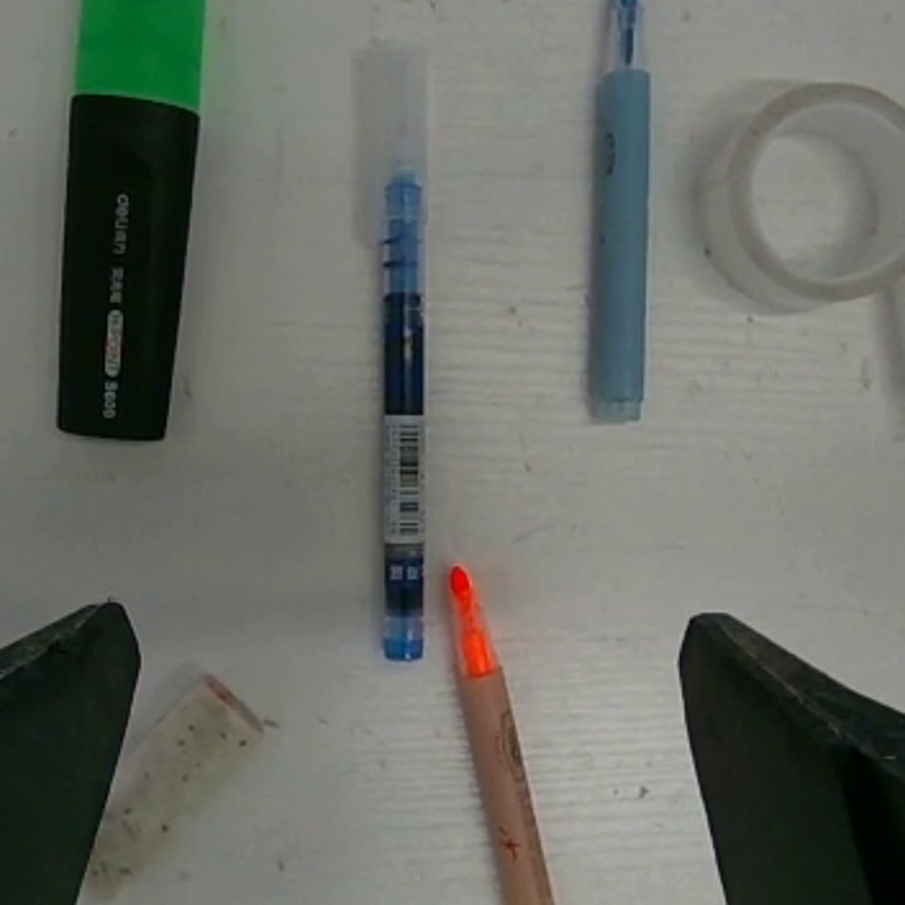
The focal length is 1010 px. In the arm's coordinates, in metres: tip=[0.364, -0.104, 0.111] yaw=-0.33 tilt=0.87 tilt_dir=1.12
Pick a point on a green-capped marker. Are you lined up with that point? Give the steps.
Green-capped marker: pixel (132, 165)
Going straight down, the gripper lands at: (368, 579)
Gap right in the image ≈ -0.051 m
Gap up in the image ≈ 0.091 m
Image right, in the arm's axes = (cos(yaw), sin(yaw)) = (cos(-0.33), sin(-0.33)) = (0.946, -0.324)
Image up, in the arm's axes = (-sin(yaw), cos(yaw)) = (0.324, 0.946)
Move = gap right * image right + gap up * image up = -0.051 * (0.946, -0.324) + 0.091 * (0.324, 0.946) = (-0.019, 0.103) m
Target = tip + move = (0.364, -0.104) + (-0.019, 0.103) = (0.345, -0.001) m
Distance to move = sqrt((-0.019)^2 + 0.103^2) = 0.105 m
Lined up (within 0.02 m)? 0.105 >= 0.02, so no
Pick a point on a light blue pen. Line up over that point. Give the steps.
Light blue pen: pixel (626, 85)
Going straight down, the gripper lands at: (368, 579)
Gap right in the image ≈ 0.060 m
Gap up in the image ≈ 0.116 m
Image right, in the arm's axes = (cos(yaw), sin(yaw)) = (cos(-0.33), sin(-0.33)) = (0.946, -0.324)
Image up, in the arm's axes = (-sin(yaw), cos(yaw)) = (0.324, 0.946)
Move = gap right * image right + gap up * image up = 0.060 * (0.946, -0.324) + 0.116 * (0.324, 0.946) = (0.094, 0.090) m
Target = tip + move = (0.364, -0.104) + (0.094, 0.090) = (0.458, -0.014) m
Distance to move = sqrt(0.094^2 + 0.090^2) = 0.130 m
Lined up before moving (within 0.02 m)? 0.130 >= 0.02, so no
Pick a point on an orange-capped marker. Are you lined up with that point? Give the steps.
Orange-capped marker: pixel (490, 721)
Going straight down, the gripper lands at: (368, 579)
Gap right in the image ≈ 0.028 m
Gap up in the image ≈ -0.034 m
Image right, in the arm's axes = (cos(yaw), sin(yaw)) = (cos(-0.33), sin(-0.33)) = (0.946, -0.324)
Image up, in the arm's axes = (-sin(yaw), cos(yaw)) = (0.324, 0.946)
Move = gap right * image right + gap up * image up = 0.028 * (0.946, -0.324) + (-0.034) * (0.324, 0.946) = (0.015, -0.041) m
Target = tip + move = (0.364, -0.104) + (0.015, -0.041) = (0.379, -0.145) m
Distance to move = sqrt(0.015^2 + (-0.041)^2) = 0.044 m
Lined up (within 0.02 m)? 0.044 >= 0.02, so no
